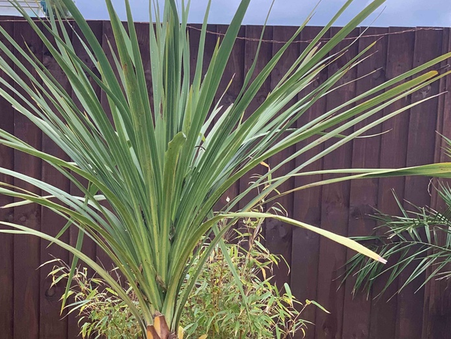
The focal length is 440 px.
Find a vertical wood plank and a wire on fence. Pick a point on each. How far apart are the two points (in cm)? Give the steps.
Vertical wood plank: pixel (273, 226), depth: about 160.5 cm
Wire on fence: pixel (252, 38), depth: about 156.9 cm
Offset in the image plane: about 67.6 cm
Depth offset = 160.5 - 156.9 = 3.6 cm
Straight-line distance = sqrt(offset in the image plane^2 + depth offset^2) = sqrt(67.6^2 + 3.6^2) = 67.7 cm
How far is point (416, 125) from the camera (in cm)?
159.5
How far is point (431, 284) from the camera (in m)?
1.614
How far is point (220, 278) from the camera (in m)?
1.074
